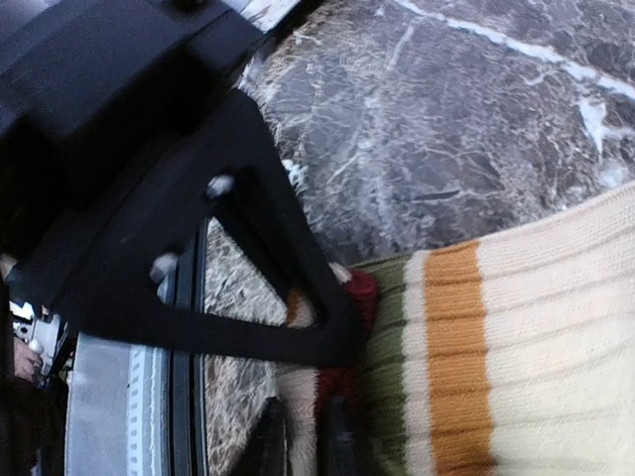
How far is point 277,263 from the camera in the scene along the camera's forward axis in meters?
0.105

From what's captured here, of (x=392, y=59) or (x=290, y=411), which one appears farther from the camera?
(x=392, y=59)

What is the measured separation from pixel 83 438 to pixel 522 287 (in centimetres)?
48.8

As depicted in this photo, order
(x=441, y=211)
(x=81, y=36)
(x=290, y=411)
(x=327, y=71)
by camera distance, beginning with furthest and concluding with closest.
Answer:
(x=327, y=71), (x=441, y=211), (x=290, y=411), (x=81, y=36)

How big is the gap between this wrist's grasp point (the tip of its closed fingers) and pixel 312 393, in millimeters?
13

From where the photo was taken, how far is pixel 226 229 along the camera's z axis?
0.106 metres

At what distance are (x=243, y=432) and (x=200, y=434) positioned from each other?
0.129ft

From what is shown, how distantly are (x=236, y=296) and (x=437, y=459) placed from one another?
0.127m

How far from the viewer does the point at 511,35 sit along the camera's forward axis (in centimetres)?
10.1

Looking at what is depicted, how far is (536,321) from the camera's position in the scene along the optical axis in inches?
2.65

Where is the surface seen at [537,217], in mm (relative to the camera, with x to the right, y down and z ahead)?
(63, -6, 79)

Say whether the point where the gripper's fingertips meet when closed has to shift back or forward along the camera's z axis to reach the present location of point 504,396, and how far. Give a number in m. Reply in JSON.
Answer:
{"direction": "back", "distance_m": 0.028}

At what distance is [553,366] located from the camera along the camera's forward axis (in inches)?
2.39

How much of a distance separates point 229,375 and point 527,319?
0.433ft

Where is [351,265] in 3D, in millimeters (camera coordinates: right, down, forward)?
(16, 10, 123)

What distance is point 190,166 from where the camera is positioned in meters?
0.065

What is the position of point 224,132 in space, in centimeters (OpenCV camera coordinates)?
(-1.8, -2.3, 7.1)

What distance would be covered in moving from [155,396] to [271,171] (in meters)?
0.195

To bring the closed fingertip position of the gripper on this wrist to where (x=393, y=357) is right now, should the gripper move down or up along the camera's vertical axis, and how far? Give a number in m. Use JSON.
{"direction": "up", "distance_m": 0.019}

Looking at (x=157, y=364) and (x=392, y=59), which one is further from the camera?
(x=157, y=364)

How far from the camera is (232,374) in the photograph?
15.2 centimetres

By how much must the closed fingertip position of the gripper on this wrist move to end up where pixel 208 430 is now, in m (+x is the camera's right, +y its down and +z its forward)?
(-0.051, 0.046, 0.056)

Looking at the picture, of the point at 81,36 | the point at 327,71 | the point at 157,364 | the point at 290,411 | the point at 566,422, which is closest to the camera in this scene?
the point at 81,36

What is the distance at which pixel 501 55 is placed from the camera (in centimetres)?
10.2

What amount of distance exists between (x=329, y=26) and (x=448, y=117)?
0.506ft

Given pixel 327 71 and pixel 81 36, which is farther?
pixel 327 71

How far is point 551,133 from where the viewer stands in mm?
81
